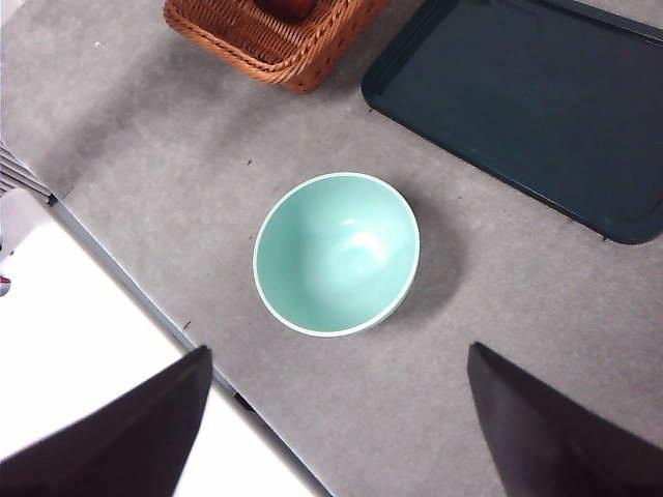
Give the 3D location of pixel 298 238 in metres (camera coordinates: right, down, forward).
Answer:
(-0.033, -0.007, 0.377)

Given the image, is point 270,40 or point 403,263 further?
point 270,40

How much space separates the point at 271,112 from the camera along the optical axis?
0.452 metres

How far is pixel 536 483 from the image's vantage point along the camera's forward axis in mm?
89

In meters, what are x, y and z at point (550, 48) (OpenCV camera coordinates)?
(0.171, -0.162, 0.382)

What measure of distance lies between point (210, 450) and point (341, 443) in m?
0.103

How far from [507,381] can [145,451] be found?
0.073 meters

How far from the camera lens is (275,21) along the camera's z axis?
0.481 meters

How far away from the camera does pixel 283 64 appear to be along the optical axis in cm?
38.4

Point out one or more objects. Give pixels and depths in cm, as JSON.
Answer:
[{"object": "empty teal bowl", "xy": [337, 254], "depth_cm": 38.1}, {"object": "dark flat tray", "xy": [528, 104], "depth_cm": 37.1}]

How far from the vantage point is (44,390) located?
1.373ft

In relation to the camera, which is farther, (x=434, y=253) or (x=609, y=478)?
(x=434, y=253)

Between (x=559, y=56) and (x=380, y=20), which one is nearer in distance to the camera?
(x=559, y=56)

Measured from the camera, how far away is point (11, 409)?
42.2cm

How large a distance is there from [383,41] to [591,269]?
27.3 cm

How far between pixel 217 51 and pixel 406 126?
18.2cm

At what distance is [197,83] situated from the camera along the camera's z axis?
49.6 cm

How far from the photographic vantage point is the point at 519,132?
365 millimetres
